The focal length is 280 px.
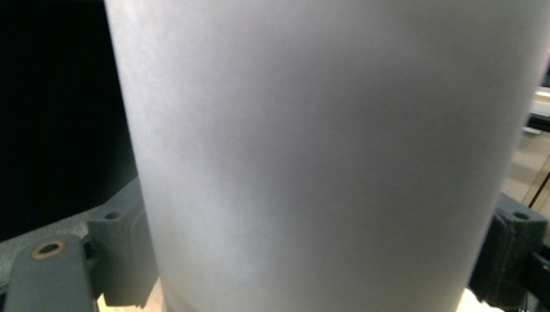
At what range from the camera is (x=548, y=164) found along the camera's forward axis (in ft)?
3.90

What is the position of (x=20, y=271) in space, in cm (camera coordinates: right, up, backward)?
(-5.2, -2.3, -5.7)

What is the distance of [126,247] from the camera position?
68 millimetres

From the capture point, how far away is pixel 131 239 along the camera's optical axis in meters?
0.07

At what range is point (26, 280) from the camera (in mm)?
55

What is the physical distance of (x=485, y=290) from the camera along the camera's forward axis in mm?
70

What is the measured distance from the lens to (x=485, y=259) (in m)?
0.07

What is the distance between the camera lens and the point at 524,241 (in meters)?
0.06

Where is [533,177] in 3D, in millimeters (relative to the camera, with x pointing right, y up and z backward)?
(1144, -96, -1235)

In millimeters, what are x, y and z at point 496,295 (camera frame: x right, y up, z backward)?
(54, -34, -69)

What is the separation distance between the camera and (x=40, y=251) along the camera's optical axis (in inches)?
2.47

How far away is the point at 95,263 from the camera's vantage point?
0.07 meters
